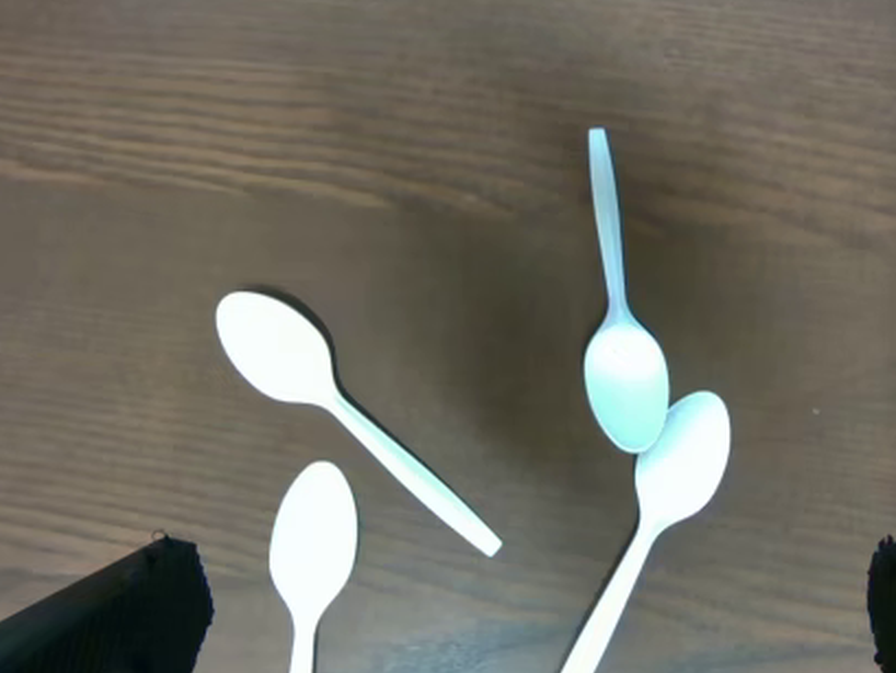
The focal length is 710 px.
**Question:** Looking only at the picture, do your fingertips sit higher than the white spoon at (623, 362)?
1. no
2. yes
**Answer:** 1

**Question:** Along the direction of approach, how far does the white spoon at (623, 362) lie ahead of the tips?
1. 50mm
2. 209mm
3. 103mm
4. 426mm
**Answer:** 2

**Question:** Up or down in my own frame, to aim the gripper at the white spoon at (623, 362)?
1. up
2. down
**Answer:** 2

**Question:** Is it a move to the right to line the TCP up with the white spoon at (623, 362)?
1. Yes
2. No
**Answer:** 1

